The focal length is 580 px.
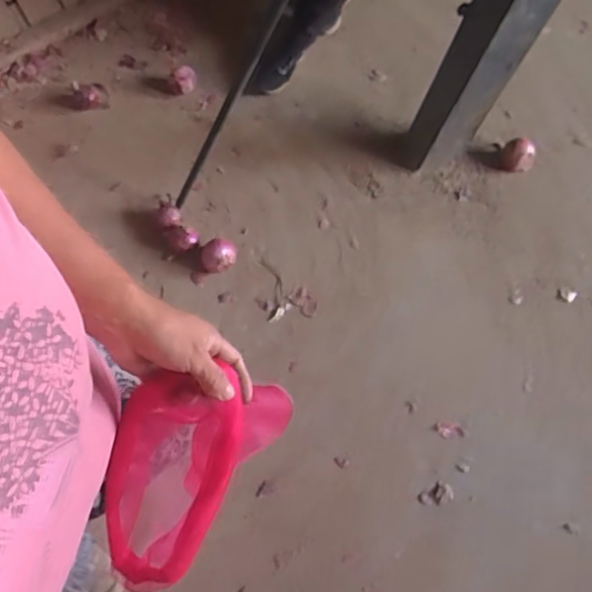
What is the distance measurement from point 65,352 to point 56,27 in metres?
1.787

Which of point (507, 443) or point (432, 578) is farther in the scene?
point (507, 443)

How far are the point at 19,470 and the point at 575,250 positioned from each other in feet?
5.470

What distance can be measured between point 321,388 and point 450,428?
307 millimetres

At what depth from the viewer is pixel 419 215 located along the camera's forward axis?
1.682 metres

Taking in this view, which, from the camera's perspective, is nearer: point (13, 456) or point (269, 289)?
point (13, 456)

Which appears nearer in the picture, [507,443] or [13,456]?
[13,456]

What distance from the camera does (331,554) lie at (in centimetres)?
130.9

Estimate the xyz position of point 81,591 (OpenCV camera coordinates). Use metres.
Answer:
(-0.341, 0.471, 0.868)

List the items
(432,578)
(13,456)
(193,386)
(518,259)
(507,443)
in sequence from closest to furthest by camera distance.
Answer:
1. (13,456)
2. (193,386)
3. (432,578)
4. (507,443)
5. (518,259)

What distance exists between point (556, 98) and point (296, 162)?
0.767 metres

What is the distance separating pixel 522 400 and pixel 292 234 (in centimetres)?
68.2

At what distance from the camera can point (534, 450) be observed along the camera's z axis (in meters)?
1.451

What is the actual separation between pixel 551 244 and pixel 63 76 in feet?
4.829

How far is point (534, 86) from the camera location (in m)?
1.852

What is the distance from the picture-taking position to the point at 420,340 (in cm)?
153.8

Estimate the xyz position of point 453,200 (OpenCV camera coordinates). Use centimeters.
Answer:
(41.1, -25.8, 169.5)

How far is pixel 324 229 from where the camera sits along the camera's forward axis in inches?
63.17

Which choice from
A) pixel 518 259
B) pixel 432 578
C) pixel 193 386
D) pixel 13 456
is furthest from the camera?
pixel 518 259

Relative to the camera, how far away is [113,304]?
1.413 feet

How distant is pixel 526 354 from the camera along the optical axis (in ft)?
5.101

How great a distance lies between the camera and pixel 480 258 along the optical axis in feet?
5.422

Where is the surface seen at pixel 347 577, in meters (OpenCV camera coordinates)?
(0.101, 0.613, 1.296)
